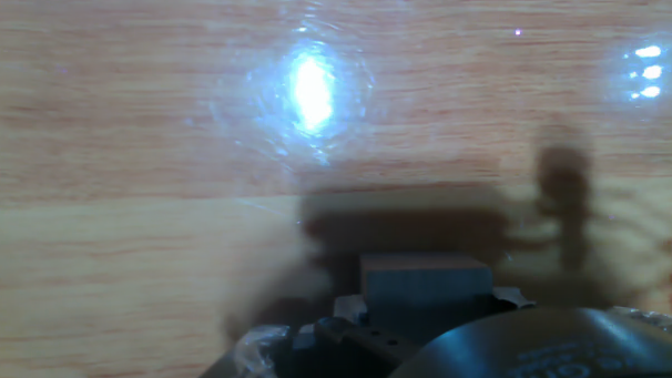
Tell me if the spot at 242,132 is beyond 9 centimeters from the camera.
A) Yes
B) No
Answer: A)
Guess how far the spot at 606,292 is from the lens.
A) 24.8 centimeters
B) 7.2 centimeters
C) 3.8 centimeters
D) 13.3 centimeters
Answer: A)
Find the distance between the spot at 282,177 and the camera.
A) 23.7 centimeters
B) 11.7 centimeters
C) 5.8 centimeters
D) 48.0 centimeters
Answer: A)
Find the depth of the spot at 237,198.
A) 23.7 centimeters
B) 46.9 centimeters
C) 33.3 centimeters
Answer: A)
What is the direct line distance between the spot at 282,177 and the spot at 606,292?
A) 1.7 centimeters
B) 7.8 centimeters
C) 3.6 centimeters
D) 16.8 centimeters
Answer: D)
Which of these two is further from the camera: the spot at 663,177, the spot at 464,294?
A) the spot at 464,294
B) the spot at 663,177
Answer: B)
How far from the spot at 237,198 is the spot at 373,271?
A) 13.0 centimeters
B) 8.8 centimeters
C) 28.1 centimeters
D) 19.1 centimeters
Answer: B)
